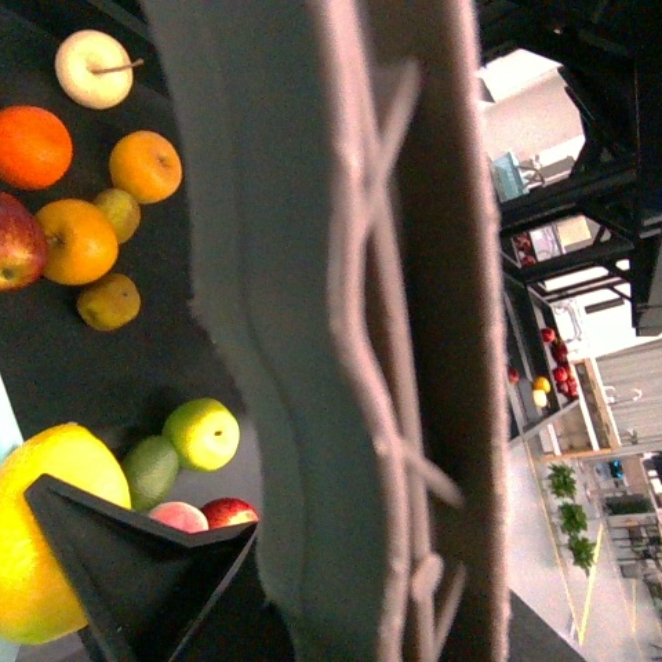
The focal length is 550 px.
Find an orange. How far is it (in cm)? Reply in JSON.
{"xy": [26, 141], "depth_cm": 48.5}
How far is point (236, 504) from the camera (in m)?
0.587
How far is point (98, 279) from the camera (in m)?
0.550
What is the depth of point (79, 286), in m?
0.558
